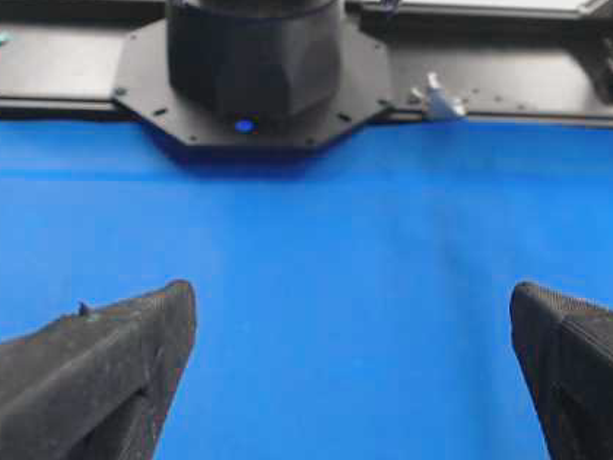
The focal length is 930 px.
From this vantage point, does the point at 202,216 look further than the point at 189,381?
Yes

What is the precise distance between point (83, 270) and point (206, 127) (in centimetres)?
13.4

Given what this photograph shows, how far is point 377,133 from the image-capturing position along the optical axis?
64.7cm

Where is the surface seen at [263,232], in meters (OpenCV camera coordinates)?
(-0.027, 0.002, 0.587)

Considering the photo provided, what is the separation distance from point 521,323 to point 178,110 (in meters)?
0.508

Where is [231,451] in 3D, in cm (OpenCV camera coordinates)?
(-3.8, 11.1, 46.2)

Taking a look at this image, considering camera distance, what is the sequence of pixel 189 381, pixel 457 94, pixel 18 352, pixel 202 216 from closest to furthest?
pixel 18 352
pixel 189 381
pixel 202 216
pixel 457 94

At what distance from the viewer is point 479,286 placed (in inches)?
22.11

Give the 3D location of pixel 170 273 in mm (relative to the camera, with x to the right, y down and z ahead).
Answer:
(-81, 26, 556)

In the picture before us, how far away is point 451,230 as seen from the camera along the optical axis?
59.9cm

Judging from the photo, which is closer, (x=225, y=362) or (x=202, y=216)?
(x=225, y=362)

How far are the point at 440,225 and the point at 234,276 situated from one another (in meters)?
0.141

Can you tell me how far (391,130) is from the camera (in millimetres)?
648

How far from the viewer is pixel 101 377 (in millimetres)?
121

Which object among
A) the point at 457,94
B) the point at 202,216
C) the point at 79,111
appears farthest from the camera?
the point at 457,94

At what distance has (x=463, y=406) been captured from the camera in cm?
49.1

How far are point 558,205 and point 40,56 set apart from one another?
0.410 metres

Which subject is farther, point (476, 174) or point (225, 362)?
point (476, 174)

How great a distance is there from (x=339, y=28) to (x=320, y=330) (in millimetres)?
232

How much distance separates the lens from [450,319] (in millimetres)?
540

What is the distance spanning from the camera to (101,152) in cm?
63.3

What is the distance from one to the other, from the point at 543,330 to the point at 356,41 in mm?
599

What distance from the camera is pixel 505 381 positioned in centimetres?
50.6
